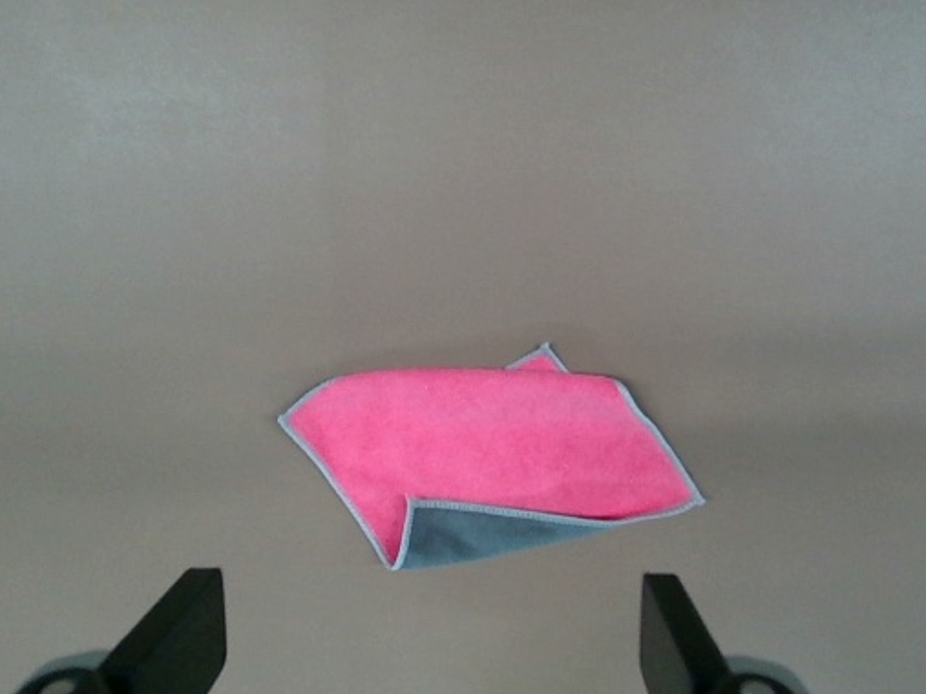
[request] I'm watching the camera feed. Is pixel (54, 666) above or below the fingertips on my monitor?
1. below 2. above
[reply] 1
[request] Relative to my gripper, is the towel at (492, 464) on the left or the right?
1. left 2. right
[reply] 2
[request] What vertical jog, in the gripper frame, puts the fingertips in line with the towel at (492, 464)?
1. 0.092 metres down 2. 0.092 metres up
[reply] 1
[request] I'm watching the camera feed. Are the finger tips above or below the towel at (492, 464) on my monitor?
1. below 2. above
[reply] 1
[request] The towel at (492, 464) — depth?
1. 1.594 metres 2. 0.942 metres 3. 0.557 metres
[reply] 3
